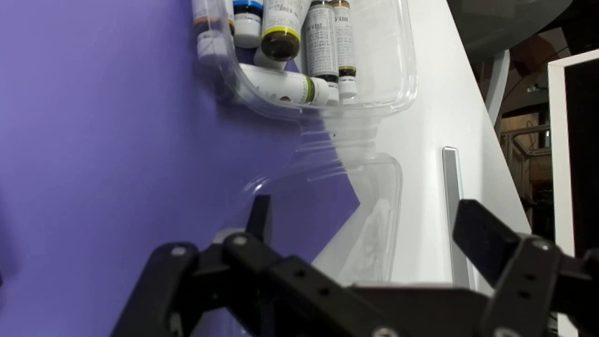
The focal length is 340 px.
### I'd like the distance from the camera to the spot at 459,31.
approx. 80.7 centimeters

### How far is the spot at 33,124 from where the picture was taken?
approx. 15.0 centimeters

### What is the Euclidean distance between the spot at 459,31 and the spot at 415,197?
approx. 60.4 centimeters

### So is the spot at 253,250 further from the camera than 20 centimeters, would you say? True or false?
false

